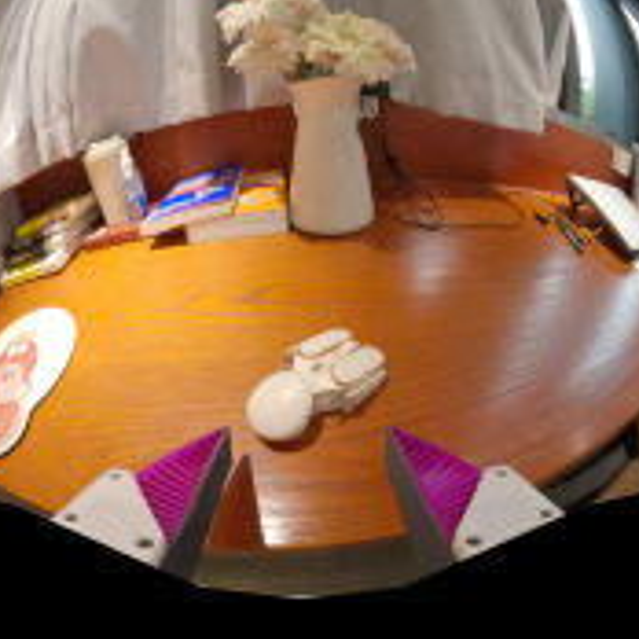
### What's the z-distance of the point at (119, 336) from the camera?
A. 29.8 cm B. 20.5 cm
A.

### Please tell me the depth of the point at (336, 369) as seen from the camera.
A. 11.4 cm B. 21.8 cm C. 79.1 cm D. 41.5 cm
B.

### How distant is the point at (552, 251) from the point at (336, 369)?
A. 119.1 cm B. 26.7 cm C. 43.9 cm D. 72.3 cm
C.

### What depth does the camera see the point at (75, 170) at?
A. 88.4 cm B. 304.5 cm C. 164.0 cm D. 47.6 cm
D.

### Need depth of the point at (159, 442) from the camera.
A. 5.5 cm B. 2.8 cm C. 20.9 cm D. 10.7 cm
C.

### The point at (89, 280) is how far from the point at (119, 336)?
A. 17.5 cm B. 29.7 cm C. 50.4 cm
A.

